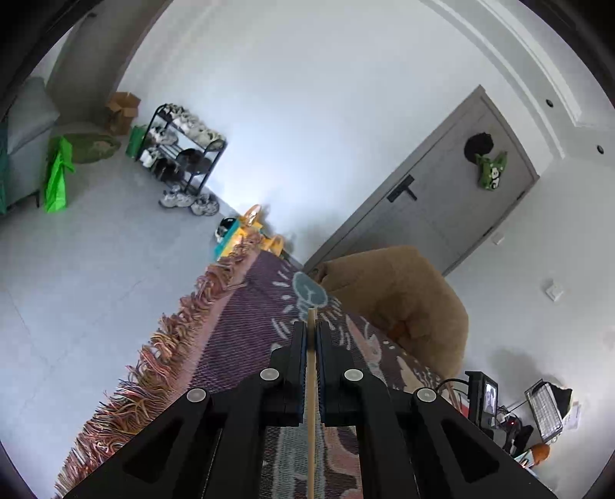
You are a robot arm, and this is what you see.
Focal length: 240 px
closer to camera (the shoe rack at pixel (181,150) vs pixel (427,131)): Pixel (427,131)
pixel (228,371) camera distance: 0.21m
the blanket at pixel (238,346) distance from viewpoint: 0.24m
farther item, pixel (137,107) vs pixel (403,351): Pixel (137,107)
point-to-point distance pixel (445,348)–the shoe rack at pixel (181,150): 1.92m
